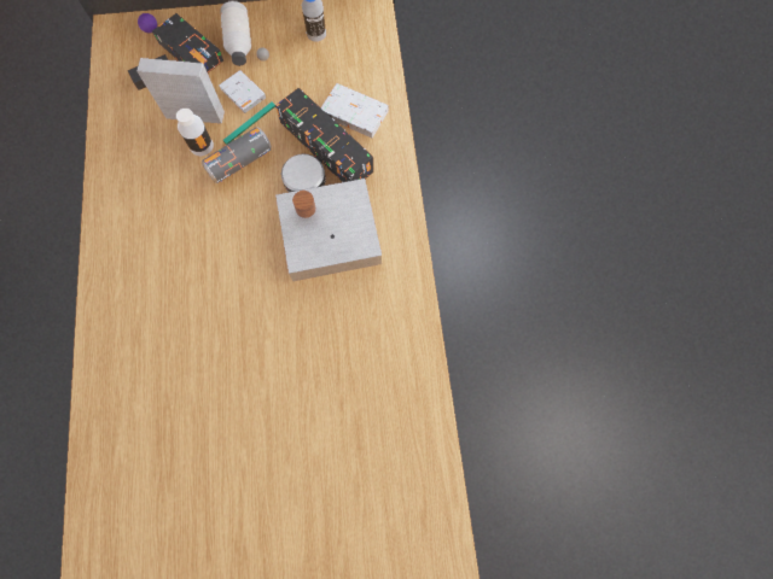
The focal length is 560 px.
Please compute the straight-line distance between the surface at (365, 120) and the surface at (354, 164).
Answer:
134 millimeters
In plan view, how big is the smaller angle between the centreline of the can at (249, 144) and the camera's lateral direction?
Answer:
37 deg
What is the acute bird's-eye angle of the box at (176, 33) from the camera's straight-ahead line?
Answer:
48 deg
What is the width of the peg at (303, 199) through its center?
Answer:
39 millimeters
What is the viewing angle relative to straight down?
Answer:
18 deg
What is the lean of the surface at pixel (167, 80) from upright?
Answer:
0 deg
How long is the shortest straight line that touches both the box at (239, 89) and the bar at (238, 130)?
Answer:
19 millimeters
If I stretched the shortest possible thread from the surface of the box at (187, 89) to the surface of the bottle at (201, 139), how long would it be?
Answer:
32 millimeters
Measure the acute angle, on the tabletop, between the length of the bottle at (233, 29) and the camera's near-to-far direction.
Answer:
11 deg
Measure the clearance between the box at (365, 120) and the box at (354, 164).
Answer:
11 millimeters
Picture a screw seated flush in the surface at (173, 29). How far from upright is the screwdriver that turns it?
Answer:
0 deg
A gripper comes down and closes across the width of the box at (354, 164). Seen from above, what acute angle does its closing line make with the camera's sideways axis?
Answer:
45 deg
